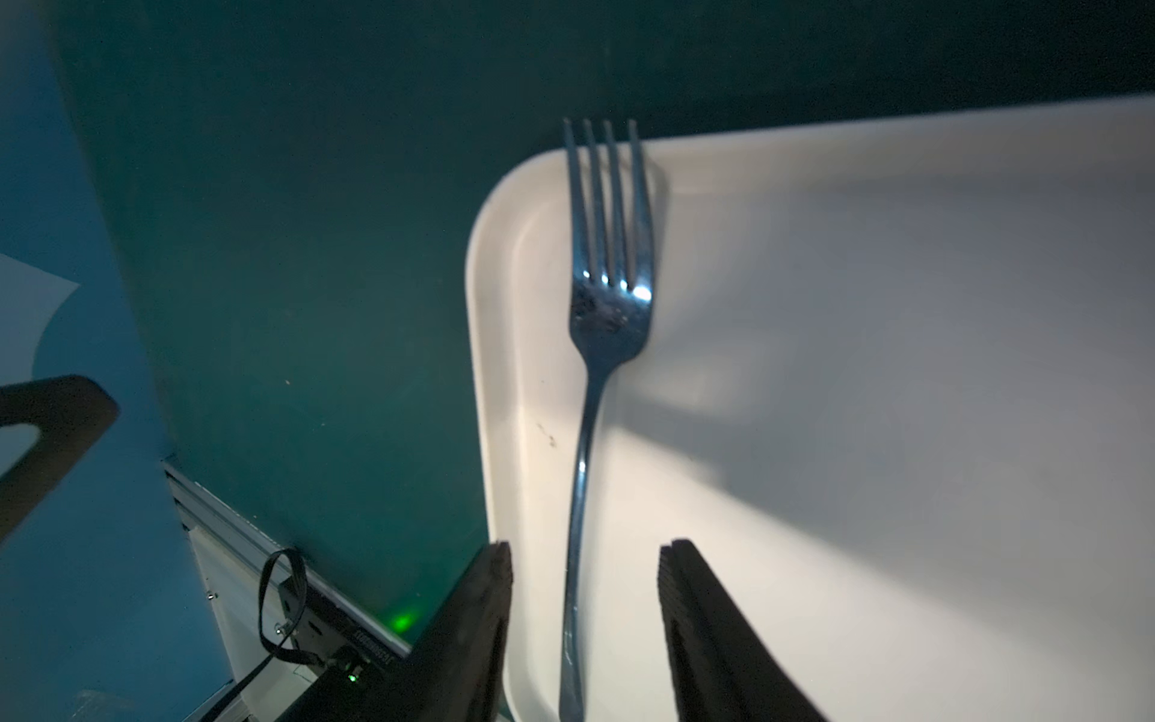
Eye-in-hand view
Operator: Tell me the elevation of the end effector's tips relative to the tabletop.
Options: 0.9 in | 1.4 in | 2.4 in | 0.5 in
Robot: 1.4 in
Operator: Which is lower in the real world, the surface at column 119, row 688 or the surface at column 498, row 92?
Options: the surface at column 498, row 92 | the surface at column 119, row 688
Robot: the surface at column 498, row 92
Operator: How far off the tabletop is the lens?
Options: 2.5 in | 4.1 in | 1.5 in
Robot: 4.1 in
